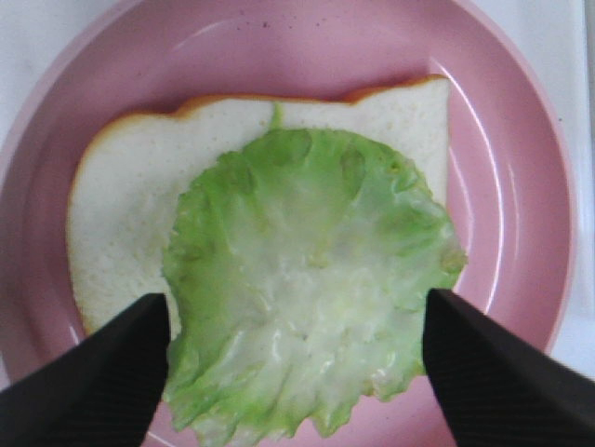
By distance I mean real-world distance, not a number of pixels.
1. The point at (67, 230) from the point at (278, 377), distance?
Straight-line distance, the point at (67, 230) to the point at (278, 377): 8.4 centimeters.
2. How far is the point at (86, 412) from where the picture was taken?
The z-distance from the camera to the point at (86, 412) is 7.6 centimeters.
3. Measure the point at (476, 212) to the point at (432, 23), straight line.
The estimated distance from the point at (432, 23) to the point at (476, 212) is 8.1 centimeters.
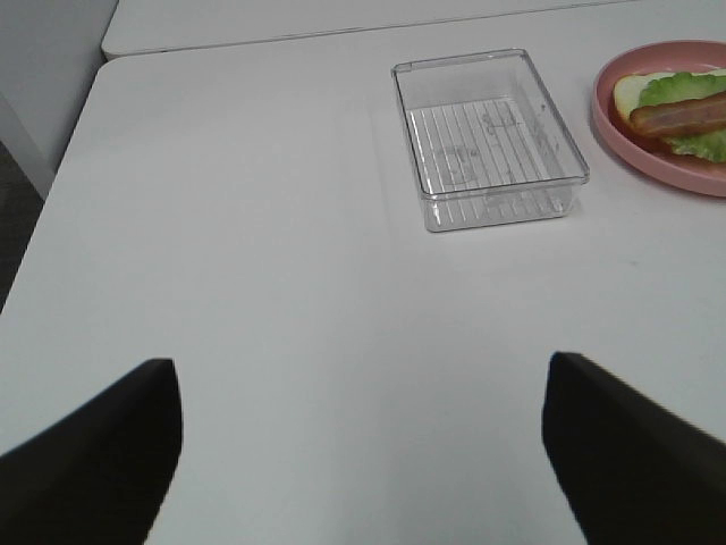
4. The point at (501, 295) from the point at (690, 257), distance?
Straight-line distance, the point at (501, 295) to the point at (690, 257): 15.2 centimeters.
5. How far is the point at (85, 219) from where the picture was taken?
The z-distance from the camera to the point at (85, 219) is 51.6 centimeters.
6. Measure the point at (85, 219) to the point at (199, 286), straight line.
The estimated distance from the point at (199, 286) to the point at (85, 219) is 14.6 centimeters.
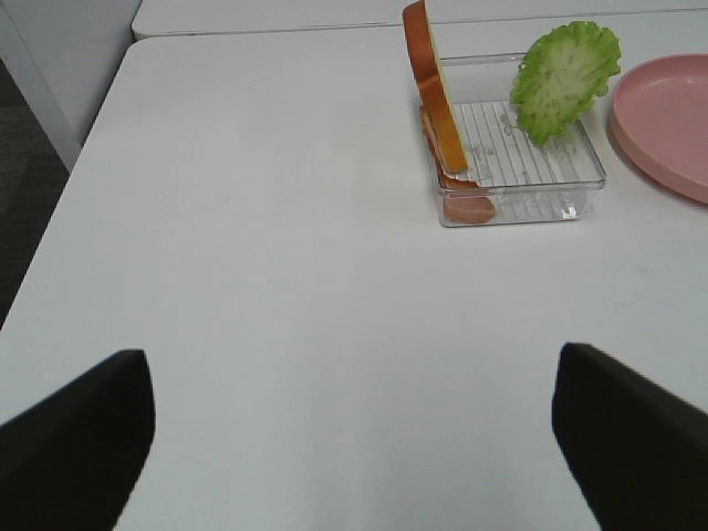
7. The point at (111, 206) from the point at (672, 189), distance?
Straight-line distance, the point at (111, 206) to the point at (672, 189): 50.8 centimeters.
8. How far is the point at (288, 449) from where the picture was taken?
The z-distance from the camera to the point at (288, 449) is 35.5 centimeters.
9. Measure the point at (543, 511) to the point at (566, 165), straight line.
The estimated distance from the point at (566, 165) to the point at (543, 511) is 31.3 centimeters.
